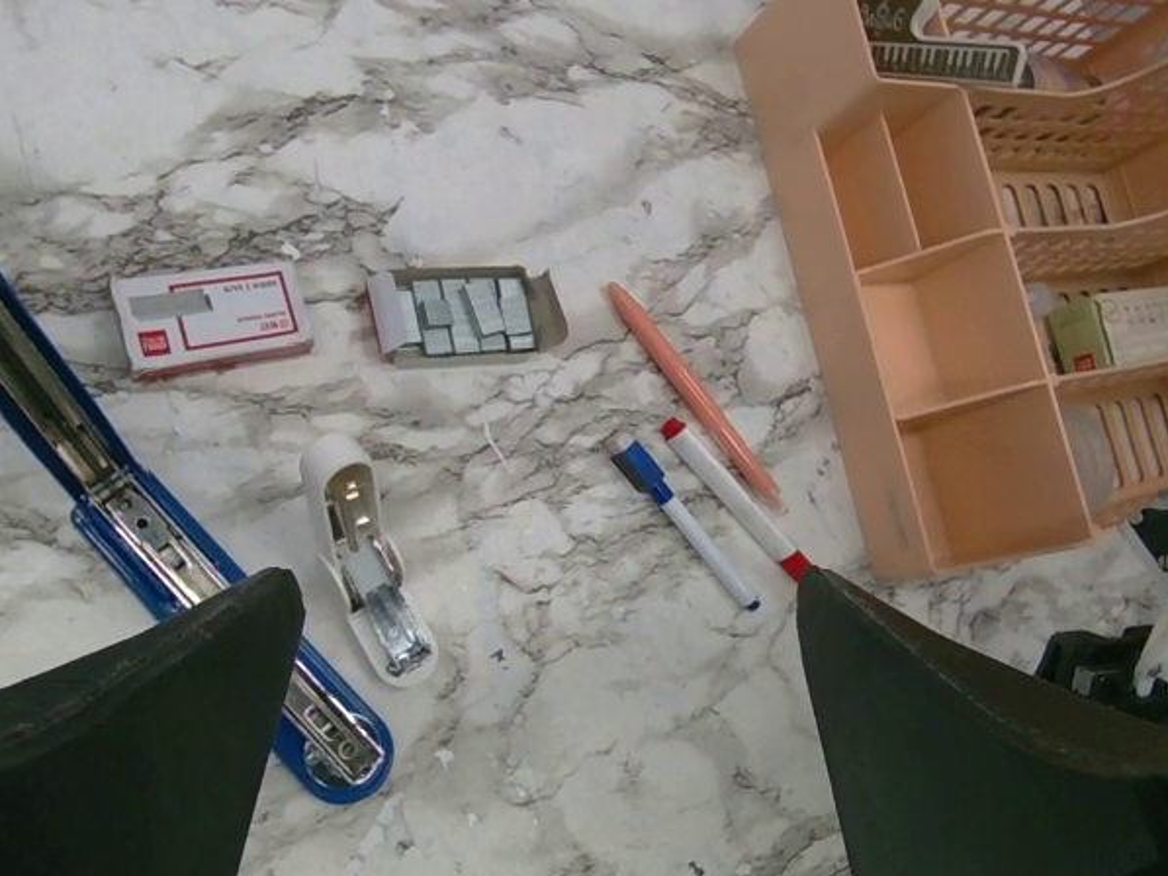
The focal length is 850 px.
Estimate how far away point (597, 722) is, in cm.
38.0
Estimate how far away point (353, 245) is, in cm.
37.3
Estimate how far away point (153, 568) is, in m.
0.291
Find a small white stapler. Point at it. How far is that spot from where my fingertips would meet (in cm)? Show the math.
Where the fingertips would meet: pixel (545, 587), depth ≈ 14.9 cm
Small white stapler: pixel (357, 556), depth ≈ 32.4 cm
Forward = object depth − fingertip depth = 32.4 − 14.9 = 17.5 cm
Right of the fingertips ≈ -8.1 cm
Down from the fingertips ≈ 1.1 cm
Distance = √(forward² + right² + down²) = √(17.5² + (-8.1)² + 1.1²) = 19.3 cm
